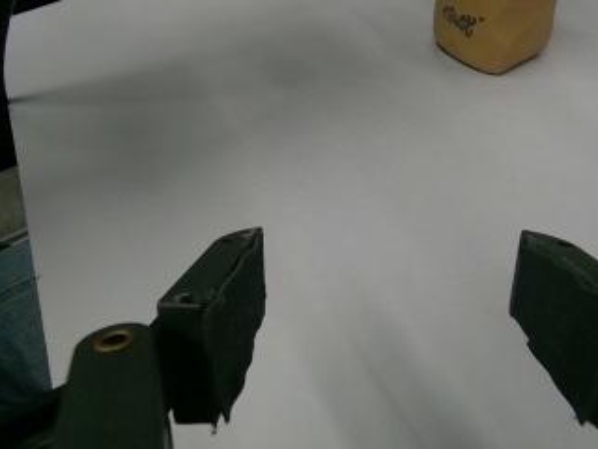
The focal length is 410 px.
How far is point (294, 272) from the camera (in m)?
0.21
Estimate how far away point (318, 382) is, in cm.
17.4
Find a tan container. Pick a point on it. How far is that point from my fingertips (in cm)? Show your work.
Where the fingertips would meet: at (381, 248), depth ≈ 11.2 cm
Tan container: at (490, 32), depth ≈ 26.7 cm
Forward = object depth − fingertip depth = 26.7 − 11.2 = 15.5 cm
Right of the fingertips ≈ 8.5 cm
Down from the fingertips ≈ -13.3 cm
Straight-line distance = √(forward² + right² + down²) = √(15.5² + 8.5² + (-13.3)²) = 22.1 cm
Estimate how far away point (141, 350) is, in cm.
6.5
